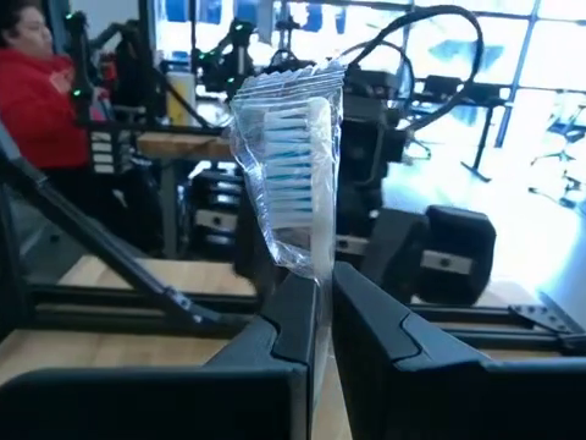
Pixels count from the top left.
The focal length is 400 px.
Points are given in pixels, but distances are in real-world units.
Straight-line distance, the spot at pixel column 136, row 358 to the spot at pixel column 492, row 319: 0.48 meters.
From where the picture was taken, the table near column 186, row 146 is about 1.44 meters away.
The spot at pixel column 40, row 71 appears at a camera distance of 1.58 meters.
As the crow flies, the table near column 186, row 146 to the spot at pixel column 150, row 22 is 0.54 meters.
In this photo, of the spot at pixel column 150, row 22 and the spot at pixel column 136, row 358, the one closer to the camera is the spot at pixel column 136, row 358.
The spot at pixel column 32, row 37 lies at roughly 1.67 meters from the camera.
Depth comparison of the spot at pixel column 552, row 259 and the spot at pixel column 377, row 364: the farther is the spot at pixel column 552, row 259.
